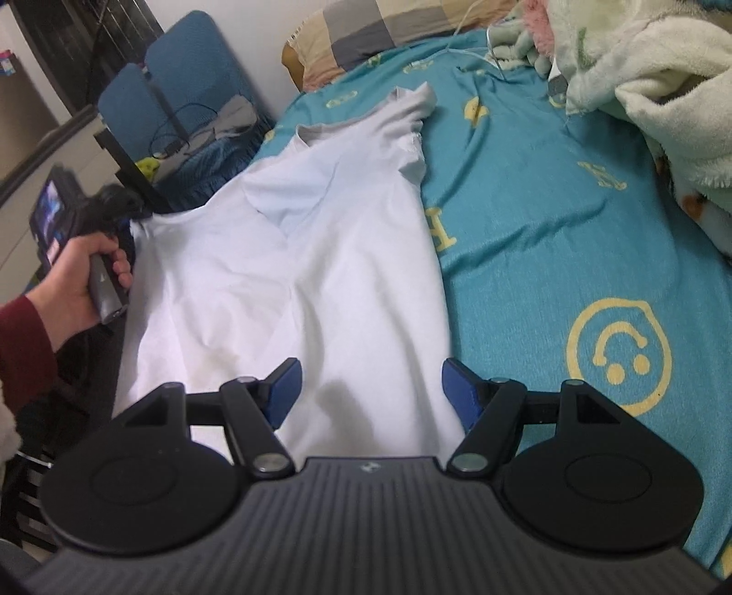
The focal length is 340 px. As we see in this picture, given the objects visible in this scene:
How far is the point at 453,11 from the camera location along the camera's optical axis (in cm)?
68.2

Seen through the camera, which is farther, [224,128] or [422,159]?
[224,128]

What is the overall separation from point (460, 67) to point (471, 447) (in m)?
0.64

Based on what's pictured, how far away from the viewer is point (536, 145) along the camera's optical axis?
0.31 m

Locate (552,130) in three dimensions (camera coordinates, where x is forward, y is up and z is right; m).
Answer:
(0.325, 0.178, 0.209)

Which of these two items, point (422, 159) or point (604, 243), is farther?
point (422, 159)

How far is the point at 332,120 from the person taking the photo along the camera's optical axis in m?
0.57

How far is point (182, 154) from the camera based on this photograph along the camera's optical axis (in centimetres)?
96.6

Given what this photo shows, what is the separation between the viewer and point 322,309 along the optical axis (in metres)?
0.22

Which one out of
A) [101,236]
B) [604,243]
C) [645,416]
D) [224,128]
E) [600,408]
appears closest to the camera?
[600,408]

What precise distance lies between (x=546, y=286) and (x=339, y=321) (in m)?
0.13

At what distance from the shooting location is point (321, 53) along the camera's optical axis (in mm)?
816

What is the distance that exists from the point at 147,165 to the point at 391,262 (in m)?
1.22

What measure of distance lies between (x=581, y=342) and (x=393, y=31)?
0.91m

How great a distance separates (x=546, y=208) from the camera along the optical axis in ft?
0.80

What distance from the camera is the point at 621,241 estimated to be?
20.3cm

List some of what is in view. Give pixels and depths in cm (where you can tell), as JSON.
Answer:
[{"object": "dark red sleeve", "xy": [21, 348]}, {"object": "teal bedsheet", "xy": [572, 220], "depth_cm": 22.7}, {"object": "fluffy cream blanket", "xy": [654, 92]}, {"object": "white T-shirt", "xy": [293, 275]}]

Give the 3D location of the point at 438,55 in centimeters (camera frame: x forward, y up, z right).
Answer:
(63.5, 52.0, 15.1)
